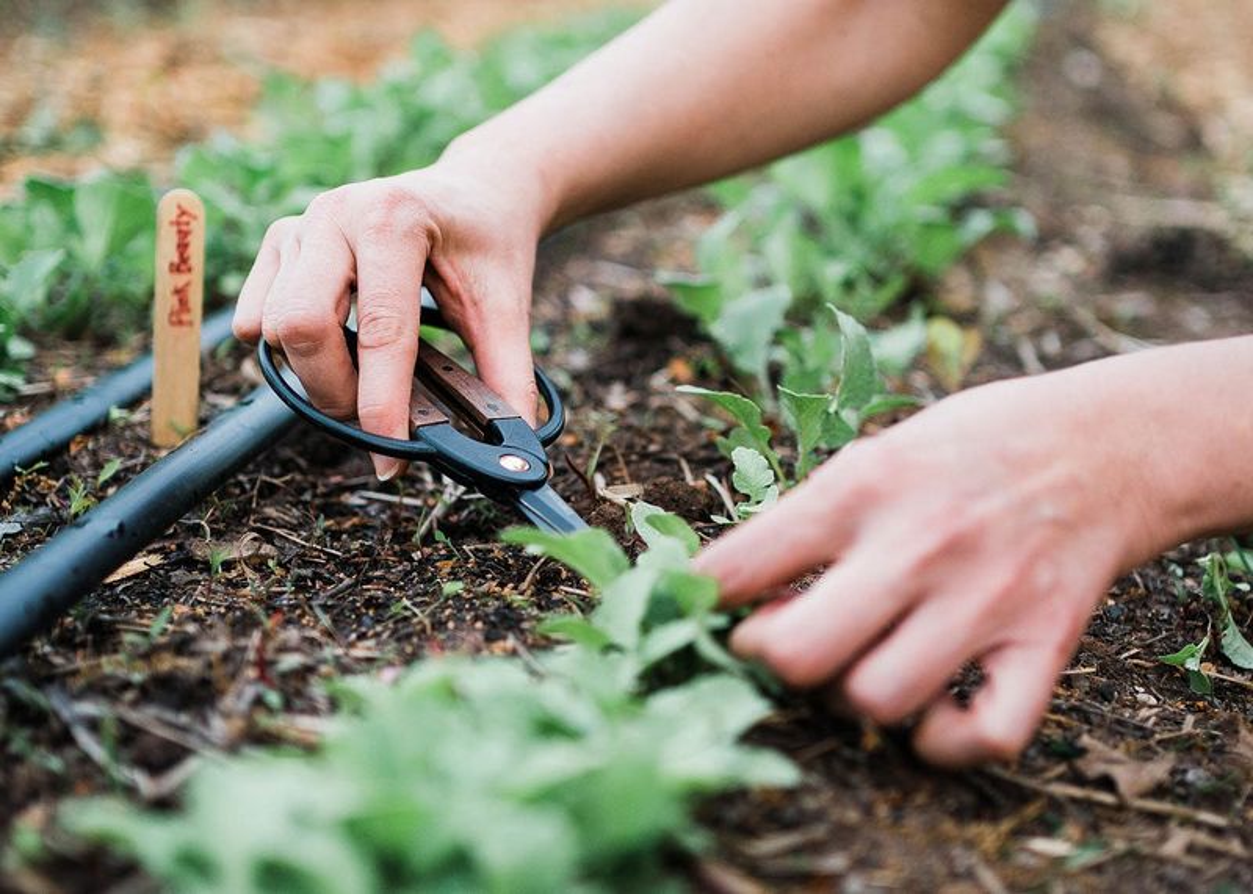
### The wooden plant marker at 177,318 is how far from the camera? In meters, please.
Maybe 0.744 m.

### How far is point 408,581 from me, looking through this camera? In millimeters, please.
Roughly 684 mm from the viewpoint.

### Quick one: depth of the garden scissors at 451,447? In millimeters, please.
Estimated at 648 mm.

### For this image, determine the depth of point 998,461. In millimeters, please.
Estimated at 571 mm.

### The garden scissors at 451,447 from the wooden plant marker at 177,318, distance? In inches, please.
I get 6.4 in.

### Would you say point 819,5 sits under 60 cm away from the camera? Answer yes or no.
no

